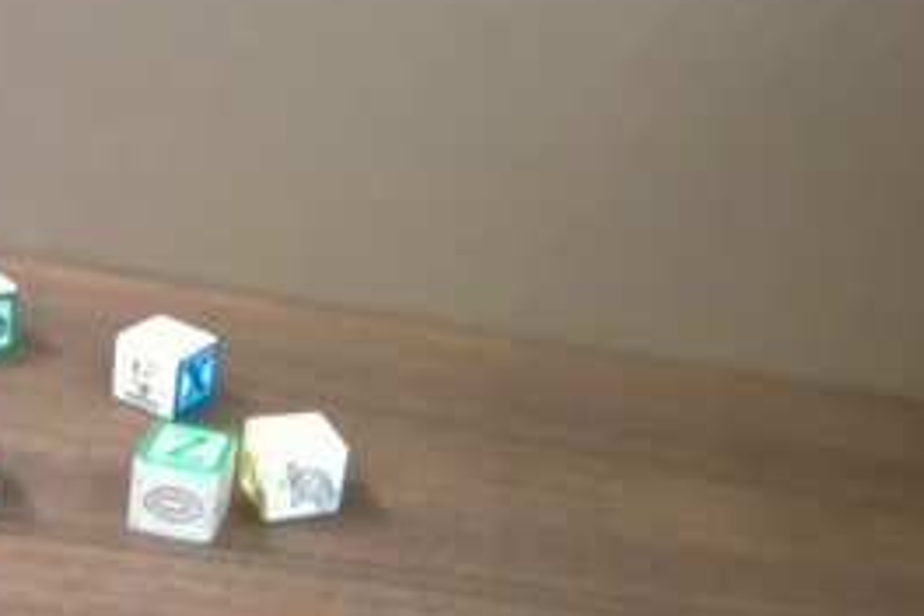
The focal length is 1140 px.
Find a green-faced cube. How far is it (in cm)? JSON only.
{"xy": [183, 463], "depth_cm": 40.2}
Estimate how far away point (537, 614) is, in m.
0.422
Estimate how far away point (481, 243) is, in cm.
62.6
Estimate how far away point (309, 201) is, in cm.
60.1
